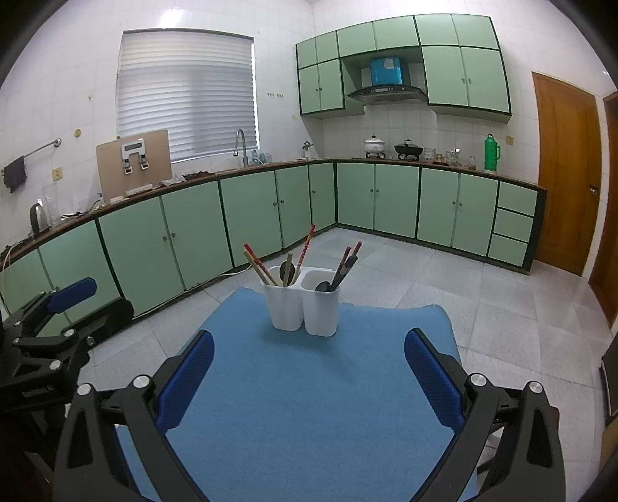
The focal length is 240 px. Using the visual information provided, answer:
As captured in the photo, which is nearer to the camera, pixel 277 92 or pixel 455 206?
pixel 455 206

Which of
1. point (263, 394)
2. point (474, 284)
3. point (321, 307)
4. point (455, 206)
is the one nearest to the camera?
point (263, 394)

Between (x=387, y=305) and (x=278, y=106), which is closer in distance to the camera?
(x=387, y=305)

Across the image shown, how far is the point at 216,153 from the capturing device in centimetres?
192.3

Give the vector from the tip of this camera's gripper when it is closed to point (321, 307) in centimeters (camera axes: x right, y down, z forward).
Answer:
(2.2, 4.5, 30.0)

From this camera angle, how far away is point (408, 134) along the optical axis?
2198 millimetres

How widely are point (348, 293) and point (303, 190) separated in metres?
1.11

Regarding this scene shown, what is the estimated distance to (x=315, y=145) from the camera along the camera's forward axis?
2.84m

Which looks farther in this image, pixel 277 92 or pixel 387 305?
pixel 277 92

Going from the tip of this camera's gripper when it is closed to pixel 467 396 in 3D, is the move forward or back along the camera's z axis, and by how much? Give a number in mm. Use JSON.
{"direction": "back", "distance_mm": 70}

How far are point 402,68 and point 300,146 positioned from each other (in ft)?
5.11

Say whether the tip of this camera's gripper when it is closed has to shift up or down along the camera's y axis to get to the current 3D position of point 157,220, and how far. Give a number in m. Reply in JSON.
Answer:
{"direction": "up", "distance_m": 0.294}

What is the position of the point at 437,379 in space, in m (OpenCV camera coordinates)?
(0.049, 0.045, 0.073)

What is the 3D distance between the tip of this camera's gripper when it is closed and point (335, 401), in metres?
0.28

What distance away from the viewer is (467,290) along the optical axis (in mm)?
1389

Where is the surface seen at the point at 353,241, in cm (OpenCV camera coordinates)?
(43.6, -20.7, 229.1)

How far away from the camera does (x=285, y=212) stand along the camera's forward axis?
2.01 m

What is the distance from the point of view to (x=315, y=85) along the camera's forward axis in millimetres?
2193

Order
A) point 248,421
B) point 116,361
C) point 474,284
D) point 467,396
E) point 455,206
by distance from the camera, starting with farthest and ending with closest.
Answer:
point 455,206
point 474,284
point 116,361
point 248,421
point 467,396

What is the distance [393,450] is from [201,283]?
1.62 meters

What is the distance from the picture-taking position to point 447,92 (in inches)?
54.98

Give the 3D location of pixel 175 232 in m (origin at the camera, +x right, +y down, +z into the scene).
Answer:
(-0.853, -0.195, 1.336)

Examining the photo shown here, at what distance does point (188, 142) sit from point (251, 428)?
6.990 feet

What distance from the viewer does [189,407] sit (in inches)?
12.32

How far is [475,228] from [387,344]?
6.059 feet

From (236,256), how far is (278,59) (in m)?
2.33

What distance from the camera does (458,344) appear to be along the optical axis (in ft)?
3.23
